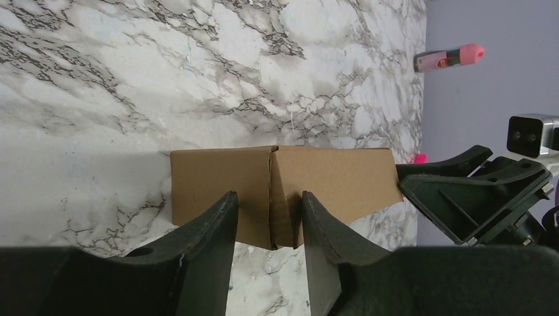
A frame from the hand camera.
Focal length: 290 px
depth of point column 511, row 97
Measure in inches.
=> 25.9in, roughly.
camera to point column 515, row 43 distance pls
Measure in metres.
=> 0.659m or so.
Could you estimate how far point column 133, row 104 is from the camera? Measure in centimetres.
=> About 17.4cm.
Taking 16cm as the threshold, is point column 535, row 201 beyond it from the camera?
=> yes
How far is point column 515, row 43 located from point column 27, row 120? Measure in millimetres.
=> ~885mm
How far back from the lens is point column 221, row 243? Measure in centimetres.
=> About 10.4cm.
